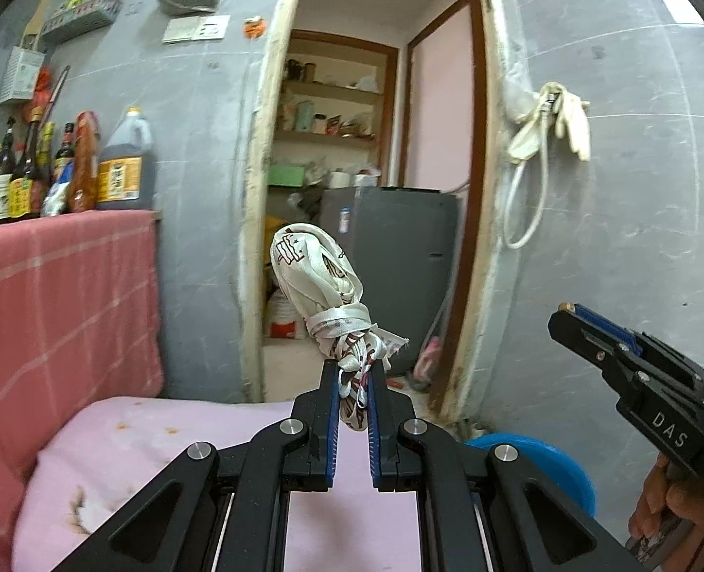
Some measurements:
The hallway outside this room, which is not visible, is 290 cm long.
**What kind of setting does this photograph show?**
A domestic interior, apparently a kitchen area

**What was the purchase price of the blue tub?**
The photograph does not show its price.

**Determine whether the knotted white wrapper located at x=333, y=300 or the point at x=344, y=200 is closer to the camera. Use a full sentence.**
When the knotted white wrapper located at x=333, y=300 and the point at x=344, y=200 are compared by distance to the camera, the closer is the knotted white wrapper located at x=333, y=300.

**Any idea how far the point at x=389, y=463 is from the point at x=247, y=351? Use a full sentence.**
Going straight from the point at x=389, y=463 to the point at x=247, y=351 covers 749 millimeters.

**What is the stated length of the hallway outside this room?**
290 cm

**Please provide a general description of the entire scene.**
A black two-jawed gripper holds a knotted white plastic bag above a surface covered in pale pink cloth. Bottles stand on a ledge draped with a red checked cloth at the left, and pale gloves hang on the grey wall at the right. Through a doorway, a large grey appliance and cluttered shelves are visible, while part of a second gripper and a hand appear at the right edge.

**Between the point at x=344, y=200 and the knotted white wrapper located at x=333, y=300, how far is it? Use a full sentence.**
Measured point to point, the knotted white wrapper located at x=333, y=300 and the point at x=344, y=200 are 1120 millimeters apart.

**Need depth of the point at x=336, y=219 from the camera. Use a full sentence.**
The distance between the lens and the point at x=336, y=219 is 1278 millimeters.

